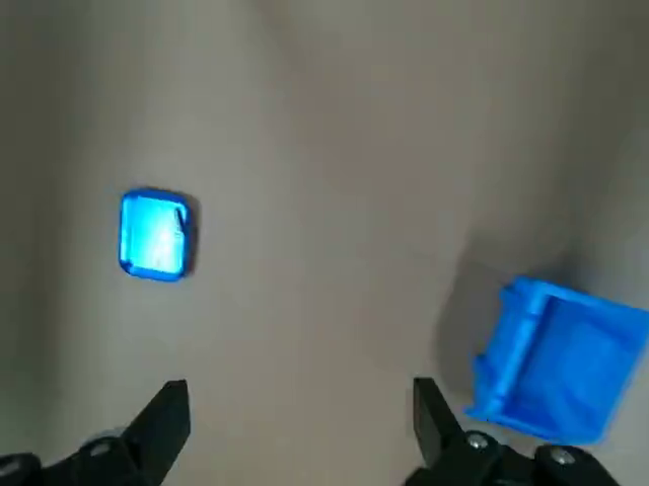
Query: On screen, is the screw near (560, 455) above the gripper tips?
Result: No.
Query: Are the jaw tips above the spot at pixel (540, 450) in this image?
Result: Yes.
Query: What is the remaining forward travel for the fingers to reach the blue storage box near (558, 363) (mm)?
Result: Roughly 280 millimetres ahead of the tips.
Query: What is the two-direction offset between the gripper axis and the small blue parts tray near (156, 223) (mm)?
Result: Shift 198 millimetres left and 43 millimetres up.
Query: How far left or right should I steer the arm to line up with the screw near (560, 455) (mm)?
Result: Should be 63 millimetres right.
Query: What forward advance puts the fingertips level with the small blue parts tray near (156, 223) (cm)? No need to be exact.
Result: About 33 centimetres along the axis.
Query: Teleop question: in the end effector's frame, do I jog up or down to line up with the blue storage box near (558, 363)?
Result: Go down.
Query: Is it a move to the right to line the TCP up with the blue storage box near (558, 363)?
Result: yes
